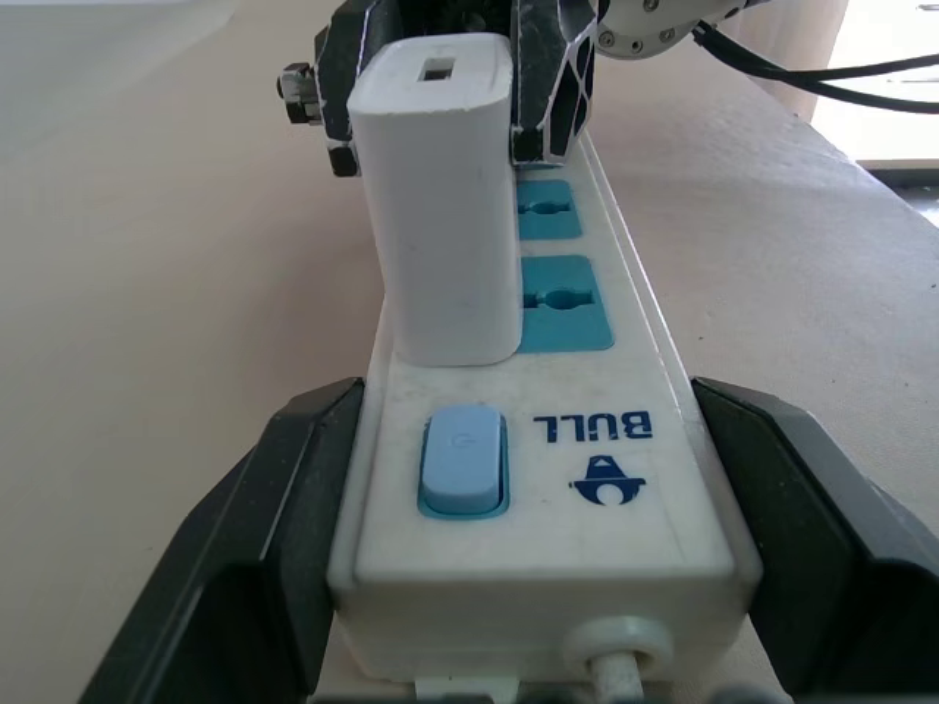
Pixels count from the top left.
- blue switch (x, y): x=462, y=464
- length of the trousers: Not in view
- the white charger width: 2.3 cm
